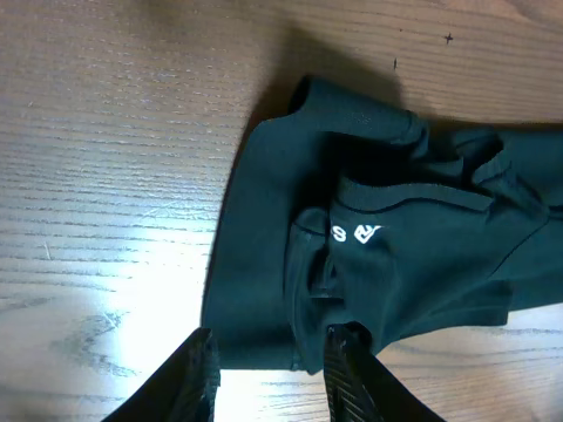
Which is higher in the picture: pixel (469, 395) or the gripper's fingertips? the gripper's fingertips
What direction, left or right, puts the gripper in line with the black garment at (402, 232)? right
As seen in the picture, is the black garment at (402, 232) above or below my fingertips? above
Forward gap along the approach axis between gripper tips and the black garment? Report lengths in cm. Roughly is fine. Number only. 12
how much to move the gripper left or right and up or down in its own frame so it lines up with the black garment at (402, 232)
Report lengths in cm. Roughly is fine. right: 7; down: 3
